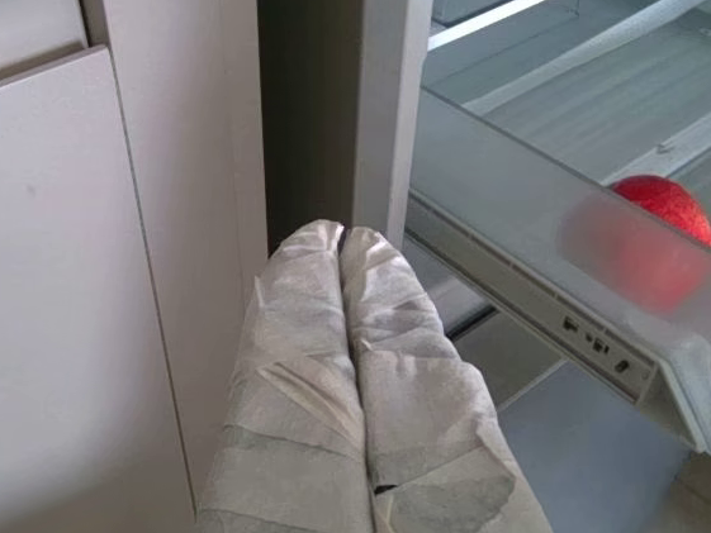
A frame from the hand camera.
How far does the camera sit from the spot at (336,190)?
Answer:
Close to 429 millimeters.
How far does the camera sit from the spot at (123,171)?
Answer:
Close to 336 millimeters.
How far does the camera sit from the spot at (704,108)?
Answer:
Close to 689 millimeters.
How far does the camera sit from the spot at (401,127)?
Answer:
Close to 424 millimeters.
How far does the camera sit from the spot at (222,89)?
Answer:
Close to 352 millimeters.
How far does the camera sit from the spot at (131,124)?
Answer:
Close to 327 millimeters.
